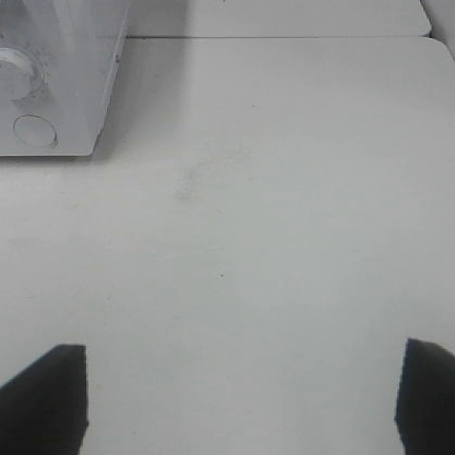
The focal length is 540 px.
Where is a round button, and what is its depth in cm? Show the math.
Location: (33, 130)
Opposite edges: (14, 130), (55, 130)
Size in the image = 55 - 14 = 41 px
Real size ≈ 3.6 cm
Distance from the camera = focal length * real size / size in the image = 540 * 3.6 / 41 = 47.4 cm
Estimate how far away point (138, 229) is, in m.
0.476
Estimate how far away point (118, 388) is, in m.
0.381
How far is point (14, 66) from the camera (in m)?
0.424
